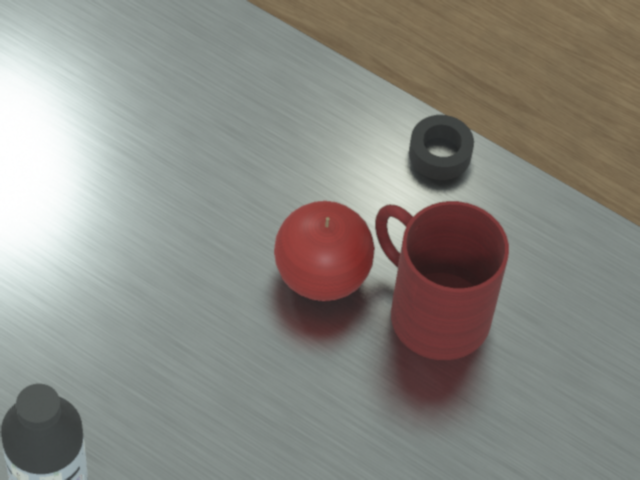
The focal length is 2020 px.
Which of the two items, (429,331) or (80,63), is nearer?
(429,331)

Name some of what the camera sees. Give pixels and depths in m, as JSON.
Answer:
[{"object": "mug", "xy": [446, 260], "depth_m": 1.586}]

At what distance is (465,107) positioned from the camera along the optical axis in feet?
9.136

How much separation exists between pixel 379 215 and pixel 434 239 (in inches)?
1.86

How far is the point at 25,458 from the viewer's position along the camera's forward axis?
1397mm

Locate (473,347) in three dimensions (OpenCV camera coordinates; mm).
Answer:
(119, 83, 1563)

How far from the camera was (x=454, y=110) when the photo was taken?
278.1cm

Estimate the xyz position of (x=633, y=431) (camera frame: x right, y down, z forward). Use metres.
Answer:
(0.240, 0.146, 1.541)

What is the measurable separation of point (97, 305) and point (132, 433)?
115 mm

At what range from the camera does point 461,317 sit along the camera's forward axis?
1.510 m

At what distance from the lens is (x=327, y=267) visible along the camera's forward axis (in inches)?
60.36

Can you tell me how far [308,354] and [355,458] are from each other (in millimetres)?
95

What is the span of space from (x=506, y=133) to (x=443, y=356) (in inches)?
48.75

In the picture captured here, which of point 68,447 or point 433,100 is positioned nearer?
point 68,447

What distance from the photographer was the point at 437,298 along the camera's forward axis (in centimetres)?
149.0

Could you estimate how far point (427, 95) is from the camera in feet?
9.160

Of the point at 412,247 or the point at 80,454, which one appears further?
the point at 412,247

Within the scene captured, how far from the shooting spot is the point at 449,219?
1535 millimetres
